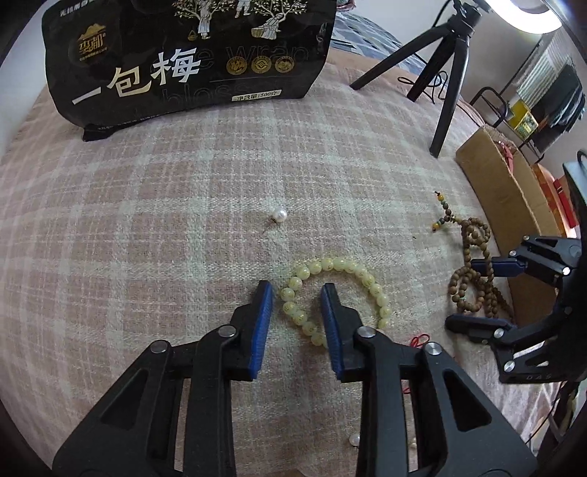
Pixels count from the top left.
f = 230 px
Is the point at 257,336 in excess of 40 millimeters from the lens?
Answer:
Yes
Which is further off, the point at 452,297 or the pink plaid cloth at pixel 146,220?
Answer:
The point at 452,297
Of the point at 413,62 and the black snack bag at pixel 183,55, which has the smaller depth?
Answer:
The black snack bag at pixel 183,55
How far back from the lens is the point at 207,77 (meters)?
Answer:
0.138 meters
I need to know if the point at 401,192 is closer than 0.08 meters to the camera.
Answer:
No
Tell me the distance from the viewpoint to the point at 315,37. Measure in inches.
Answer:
5.3 inches
